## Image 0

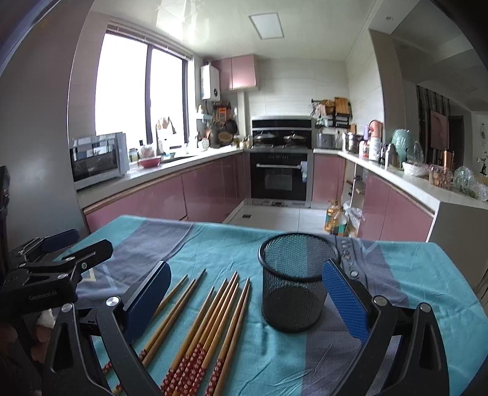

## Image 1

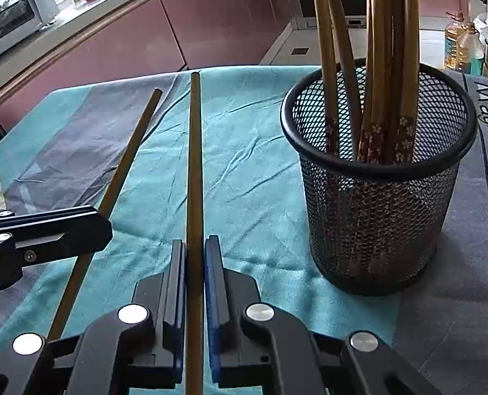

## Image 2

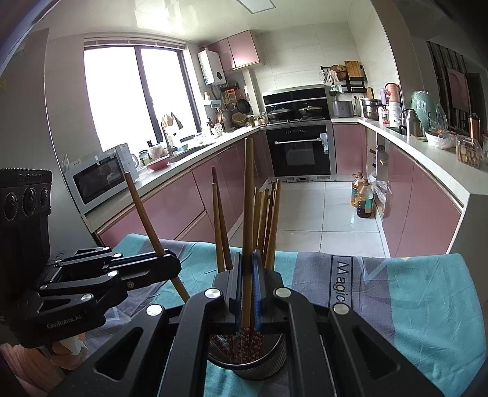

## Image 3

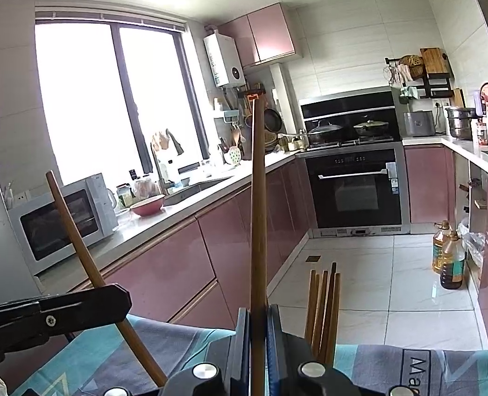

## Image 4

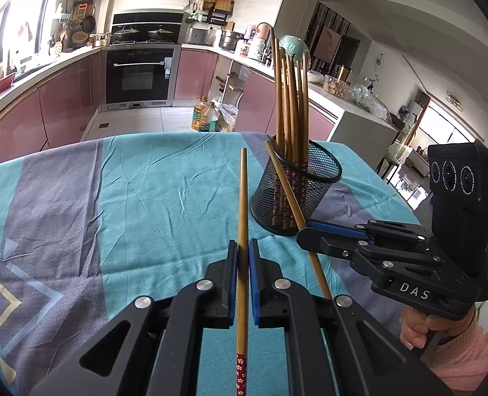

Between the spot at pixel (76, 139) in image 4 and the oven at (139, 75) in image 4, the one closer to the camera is the spot at pixel (76, 139) in image 4.
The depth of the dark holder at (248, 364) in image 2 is 0.1 m.
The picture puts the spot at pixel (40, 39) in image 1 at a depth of 0.7 m.
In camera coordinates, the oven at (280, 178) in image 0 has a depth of 2.5 m.
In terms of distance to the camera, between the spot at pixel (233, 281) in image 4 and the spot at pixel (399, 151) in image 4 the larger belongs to the spot at pixel (399, 151) in image 4.
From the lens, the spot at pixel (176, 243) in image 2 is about 0.5 m away.
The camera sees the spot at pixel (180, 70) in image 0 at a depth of 1.9 m.
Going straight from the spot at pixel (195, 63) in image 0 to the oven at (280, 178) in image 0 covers 2.1 m.
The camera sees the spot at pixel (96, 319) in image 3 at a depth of 0.1 m.
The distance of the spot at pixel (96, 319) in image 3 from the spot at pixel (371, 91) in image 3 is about 2.8 m.
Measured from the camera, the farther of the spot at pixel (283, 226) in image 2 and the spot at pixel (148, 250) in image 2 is the spot at pixel (283, 226) in image 2.
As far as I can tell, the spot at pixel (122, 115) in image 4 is 1.8 m from the camera.
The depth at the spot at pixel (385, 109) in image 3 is 2.3 m.
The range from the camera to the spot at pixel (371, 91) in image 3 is 2.4 m.
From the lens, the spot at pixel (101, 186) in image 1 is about 0.3 m away.
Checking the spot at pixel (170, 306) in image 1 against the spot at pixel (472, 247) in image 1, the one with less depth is the spot at pixel (170, 306) in image 1.
